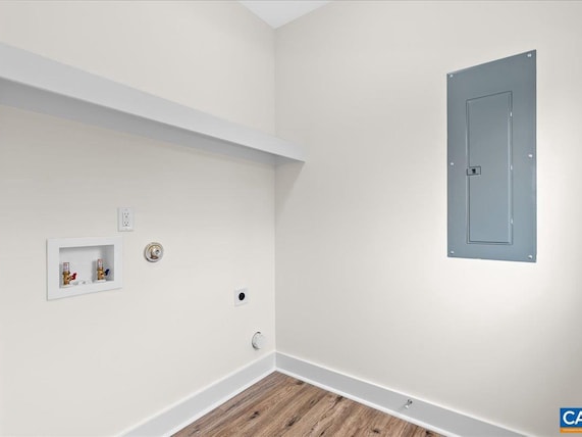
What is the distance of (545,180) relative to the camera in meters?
1.40

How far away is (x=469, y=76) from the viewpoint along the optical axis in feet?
5.22

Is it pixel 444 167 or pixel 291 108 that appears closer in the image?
pixel 444 167

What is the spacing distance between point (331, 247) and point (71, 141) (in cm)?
150

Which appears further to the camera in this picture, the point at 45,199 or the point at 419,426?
the point at 419,426

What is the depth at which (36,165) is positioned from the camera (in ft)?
4.07

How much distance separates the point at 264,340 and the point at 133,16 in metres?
2.07

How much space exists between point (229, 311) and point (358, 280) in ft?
2.77

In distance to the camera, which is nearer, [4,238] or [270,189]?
[4,238]

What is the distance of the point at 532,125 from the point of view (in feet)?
4.68

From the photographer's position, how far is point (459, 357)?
1.62 meters

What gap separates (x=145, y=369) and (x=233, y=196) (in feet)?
3.51

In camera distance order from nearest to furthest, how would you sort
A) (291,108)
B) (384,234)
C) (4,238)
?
(4,238), (384,234), (291,108)

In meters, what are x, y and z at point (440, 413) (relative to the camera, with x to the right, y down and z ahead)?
(0.79, 1.03, 1.66)

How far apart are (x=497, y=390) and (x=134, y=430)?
5.79ft

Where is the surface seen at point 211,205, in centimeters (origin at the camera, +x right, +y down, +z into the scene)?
(-48, -8, 191)

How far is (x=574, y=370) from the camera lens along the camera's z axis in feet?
4.45

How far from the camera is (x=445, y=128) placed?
1655mm

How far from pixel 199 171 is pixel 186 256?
50 cm

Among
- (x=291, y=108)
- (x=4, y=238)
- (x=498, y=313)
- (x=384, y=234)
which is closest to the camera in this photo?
(x=4, y=238)

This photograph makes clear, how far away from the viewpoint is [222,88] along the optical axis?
199cm

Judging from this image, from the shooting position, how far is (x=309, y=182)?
2.18 meters

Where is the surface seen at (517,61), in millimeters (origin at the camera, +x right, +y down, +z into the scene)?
(1057, -730, 1465)
